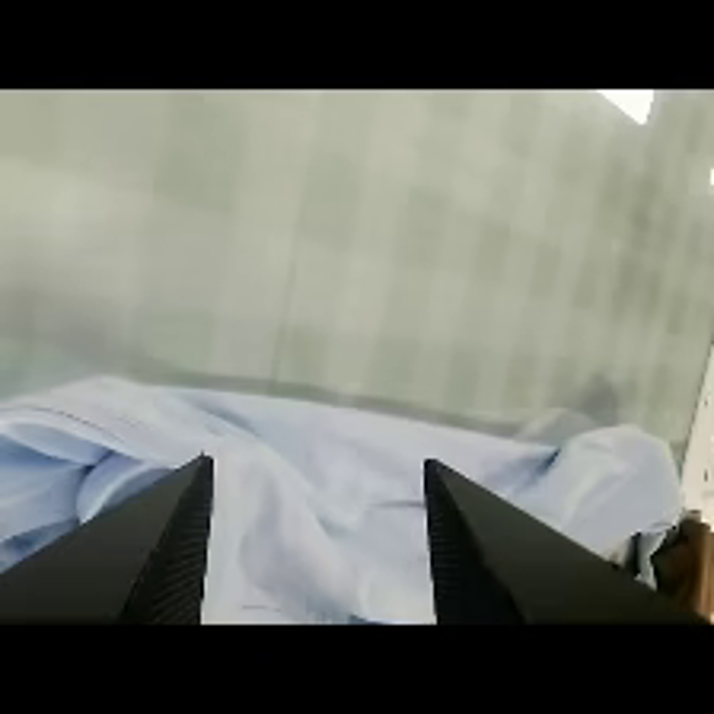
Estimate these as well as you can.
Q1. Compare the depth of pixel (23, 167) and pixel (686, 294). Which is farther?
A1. pixel (686, 294)

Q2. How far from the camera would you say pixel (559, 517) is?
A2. 57.9 cm

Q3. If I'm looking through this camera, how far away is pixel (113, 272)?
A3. 28.1 cm

